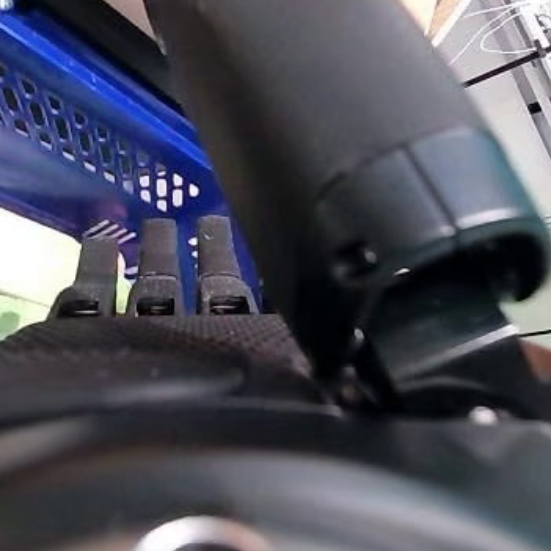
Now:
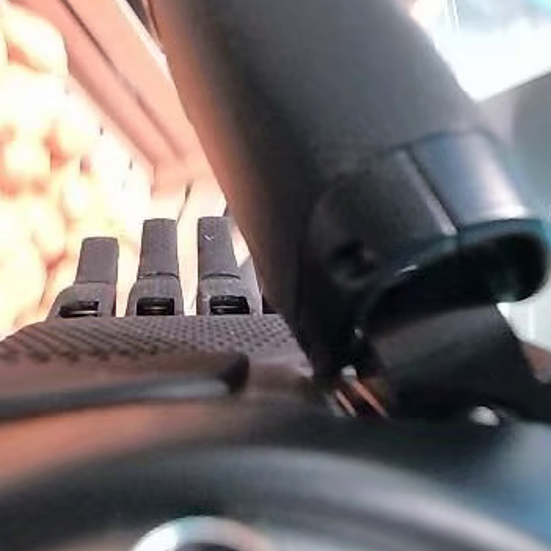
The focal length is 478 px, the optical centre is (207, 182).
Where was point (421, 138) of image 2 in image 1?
on the gripper
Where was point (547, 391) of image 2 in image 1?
on the gripper
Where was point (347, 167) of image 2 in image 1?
on the gripper
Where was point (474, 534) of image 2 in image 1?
on the gripper
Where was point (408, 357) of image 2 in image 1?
on the gripper
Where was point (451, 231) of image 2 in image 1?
on the gripper
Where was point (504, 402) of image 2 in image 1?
on the gripper
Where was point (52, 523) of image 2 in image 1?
on the gripper
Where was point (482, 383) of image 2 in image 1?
on the gripper
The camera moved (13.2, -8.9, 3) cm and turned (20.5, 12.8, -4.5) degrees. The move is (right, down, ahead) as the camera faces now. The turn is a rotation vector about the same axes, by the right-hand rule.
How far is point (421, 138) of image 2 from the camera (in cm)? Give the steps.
In image 1: it moves with the camera, so can't triangulate
Depth ≈ 5.3 cm
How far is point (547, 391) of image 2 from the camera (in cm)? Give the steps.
In image 1: it moves with the camera, so can't triangulate
Depth ≈ 5.5 cm
